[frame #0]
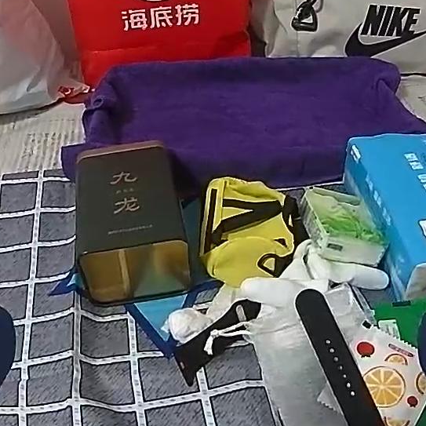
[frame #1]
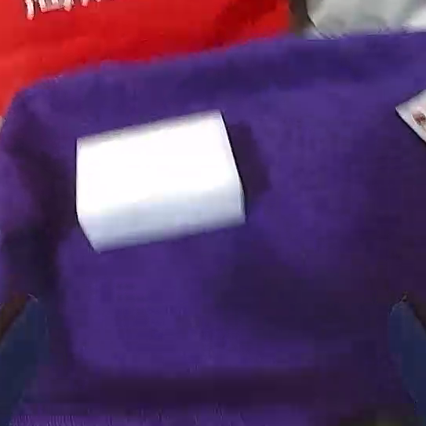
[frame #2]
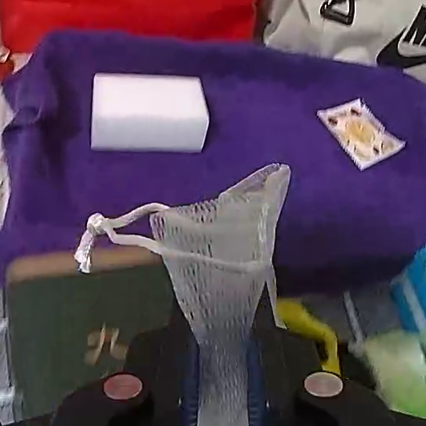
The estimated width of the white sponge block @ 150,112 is 5.7 centimetres.
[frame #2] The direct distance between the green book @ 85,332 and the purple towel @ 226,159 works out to 19.4 centimetres.
